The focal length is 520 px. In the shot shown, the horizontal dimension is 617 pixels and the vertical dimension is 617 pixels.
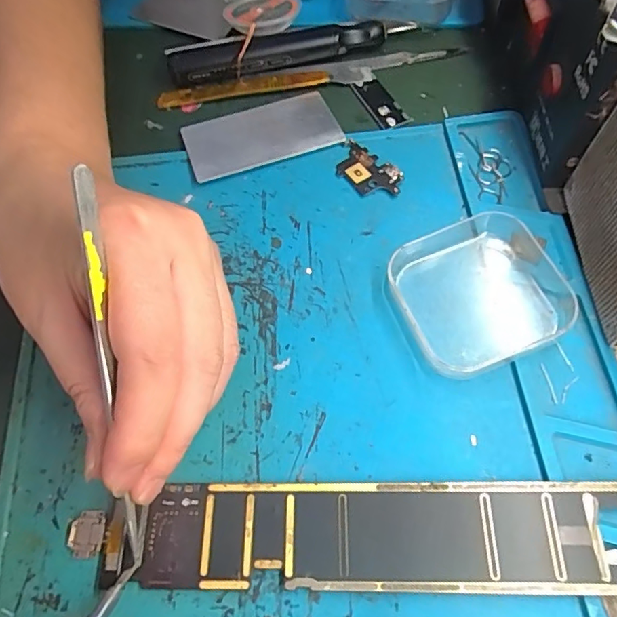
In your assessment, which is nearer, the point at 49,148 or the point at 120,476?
the point at 120,476

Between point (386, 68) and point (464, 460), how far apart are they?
21.9 centimetres

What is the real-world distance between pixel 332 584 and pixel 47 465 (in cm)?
12.0

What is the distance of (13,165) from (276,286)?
11.7 cm

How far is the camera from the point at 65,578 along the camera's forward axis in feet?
0.61

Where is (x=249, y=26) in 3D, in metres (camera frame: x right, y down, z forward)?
(-0.033, -0.158, 0.290)

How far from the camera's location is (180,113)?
29.0cm

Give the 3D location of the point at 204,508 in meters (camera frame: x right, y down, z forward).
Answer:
(-0.039, 0.075, 0.193)

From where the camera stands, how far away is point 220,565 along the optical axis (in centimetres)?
18.4

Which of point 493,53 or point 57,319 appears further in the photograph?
point 493,53

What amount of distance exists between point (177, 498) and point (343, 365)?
0.08 meters

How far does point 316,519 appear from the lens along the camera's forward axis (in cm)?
18.9

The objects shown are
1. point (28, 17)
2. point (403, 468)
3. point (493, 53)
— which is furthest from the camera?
point (493, 53)

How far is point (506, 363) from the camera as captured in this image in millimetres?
209

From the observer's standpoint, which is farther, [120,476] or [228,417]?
[228,417]

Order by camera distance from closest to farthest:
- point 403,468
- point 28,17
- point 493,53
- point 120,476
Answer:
1. point 120,476
2. point 403,468
3. point 28,17
4. point 493,53

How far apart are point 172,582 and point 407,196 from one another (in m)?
0.19

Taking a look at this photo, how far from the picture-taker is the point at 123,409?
0.16 metres

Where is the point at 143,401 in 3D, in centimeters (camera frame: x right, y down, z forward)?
(-5.1, 2.9, 16.0)

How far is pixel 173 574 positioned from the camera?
184 mm

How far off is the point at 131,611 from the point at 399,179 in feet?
0.70

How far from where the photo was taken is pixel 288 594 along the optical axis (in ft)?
0.59

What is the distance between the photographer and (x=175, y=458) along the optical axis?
0.587 ft
